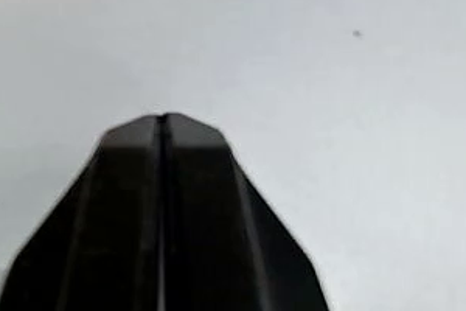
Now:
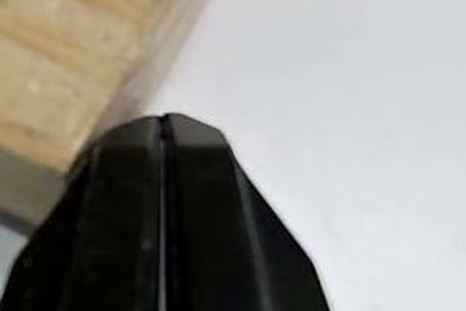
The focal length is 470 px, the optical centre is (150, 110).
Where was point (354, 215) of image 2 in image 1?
out of view
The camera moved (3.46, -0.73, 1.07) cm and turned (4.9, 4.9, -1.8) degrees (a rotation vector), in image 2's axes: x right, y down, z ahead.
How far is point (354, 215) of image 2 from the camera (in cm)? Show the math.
Match in image 1: out of view, so can't triangulate
Estimated depth ~ 10.1 cm
